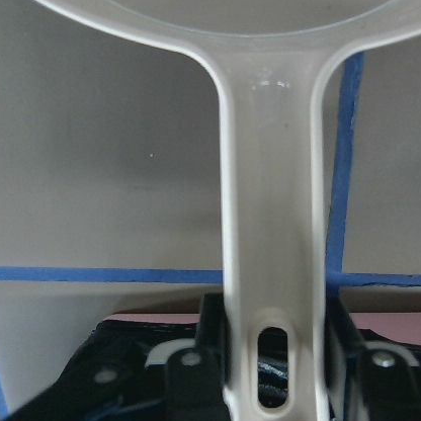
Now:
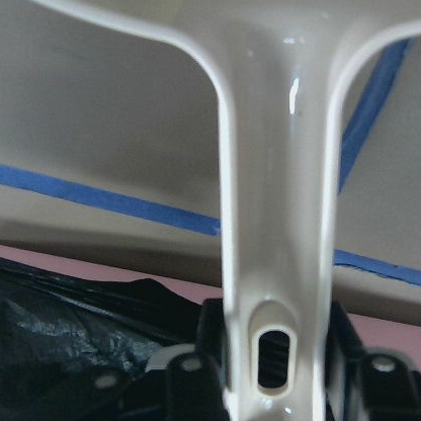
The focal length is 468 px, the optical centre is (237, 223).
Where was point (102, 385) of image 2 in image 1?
on the gripper
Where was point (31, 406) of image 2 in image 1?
on the gripper
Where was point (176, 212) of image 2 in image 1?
hidden
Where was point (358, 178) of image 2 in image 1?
[355, 217]
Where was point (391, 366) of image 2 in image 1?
on the gripper
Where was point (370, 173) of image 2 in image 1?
[363, 211]
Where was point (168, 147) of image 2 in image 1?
[218, 230]
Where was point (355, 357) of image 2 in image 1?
on the gripper
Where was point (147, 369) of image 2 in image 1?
on the gripper
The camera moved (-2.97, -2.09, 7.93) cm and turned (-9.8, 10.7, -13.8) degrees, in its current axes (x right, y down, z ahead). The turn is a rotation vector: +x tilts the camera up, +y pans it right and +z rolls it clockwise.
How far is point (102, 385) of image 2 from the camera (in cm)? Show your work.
In image 1: it moves with the camera, so can't triangulate
Estimated depth ≈ 10.1 cm
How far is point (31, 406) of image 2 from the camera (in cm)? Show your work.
In image 1: it moves with the camera, so can't triangulate
Estimated depth ≈ 9.4 cm
